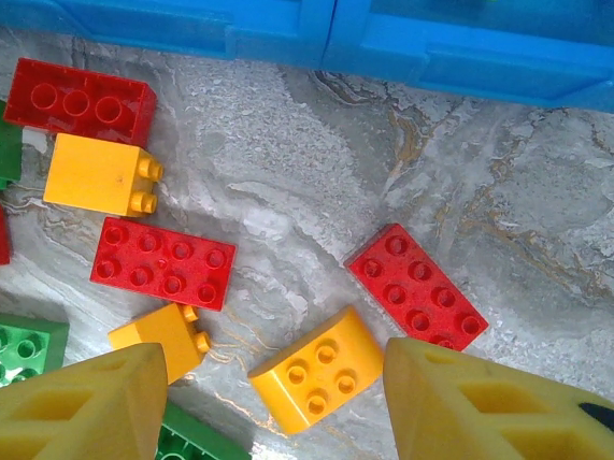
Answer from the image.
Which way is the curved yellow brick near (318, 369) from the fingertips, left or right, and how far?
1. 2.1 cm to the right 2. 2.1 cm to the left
1
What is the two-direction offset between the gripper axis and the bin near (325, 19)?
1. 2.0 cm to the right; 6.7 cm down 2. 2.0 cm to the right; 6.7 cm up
2
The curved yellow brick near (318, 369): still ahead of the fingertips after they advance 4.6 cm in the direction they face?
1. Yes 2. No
1
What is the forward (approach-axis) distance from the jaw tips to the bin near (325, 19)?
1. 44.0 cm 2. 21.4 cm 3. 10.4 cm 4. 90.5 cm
3
